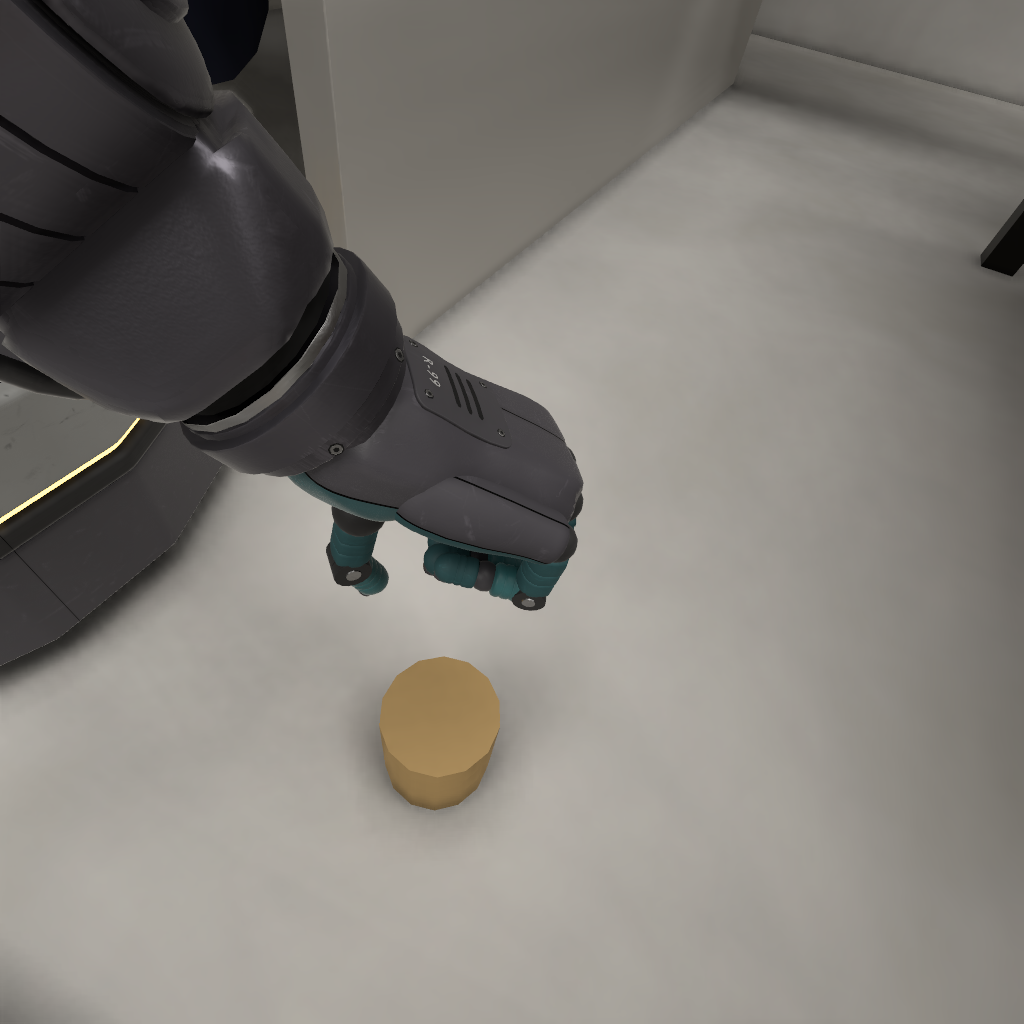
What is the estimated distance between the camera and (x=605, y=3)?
948mm

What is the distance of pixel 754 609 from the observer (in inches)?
25.31

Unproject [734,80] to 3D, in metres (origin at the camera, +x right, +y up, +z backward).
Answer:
(0.825, 1.600, -2.131)

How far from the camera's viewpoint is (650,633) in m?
0.607

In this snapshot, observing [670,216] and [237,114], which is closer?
[237,114]

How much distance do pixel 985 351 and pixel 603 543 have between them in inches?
37.09

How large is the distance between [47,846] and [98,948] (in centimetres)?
8.6

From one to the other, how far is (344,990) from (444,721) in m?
0.191

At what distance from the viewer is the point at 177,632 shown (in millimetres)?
544

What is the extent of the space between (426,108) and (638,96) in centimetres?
85.1

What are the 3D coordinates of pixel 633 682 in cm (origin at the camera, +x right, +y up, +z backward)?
(12.0, -16.9, -56.9)

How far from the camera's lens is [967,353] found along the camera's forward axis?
106.5 centimetres

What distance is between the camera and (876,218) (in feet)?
4.710

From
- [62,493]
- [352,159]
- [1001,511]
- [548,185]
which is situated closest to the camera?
[62,493]

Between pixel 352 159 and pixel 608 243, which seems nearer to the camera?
pixel 352 159

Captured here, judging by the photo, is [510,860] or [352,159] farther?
[352,159]

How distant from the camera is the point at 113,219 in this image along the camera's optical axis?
10.6 centimetres

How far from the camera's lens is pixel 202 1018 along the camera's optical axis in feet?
1.248

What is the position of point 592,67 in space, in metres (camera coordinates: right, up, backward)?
(0.142, 0.782, -1.011)

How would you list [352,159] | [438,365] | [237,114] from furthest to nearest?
[352,159]
[438,365]
[237,114]

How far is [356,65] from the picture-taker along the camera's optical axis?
0.555 meters

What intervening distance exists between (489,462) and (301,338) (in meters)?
0.070

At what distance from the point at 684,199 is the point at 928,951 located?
1.416m
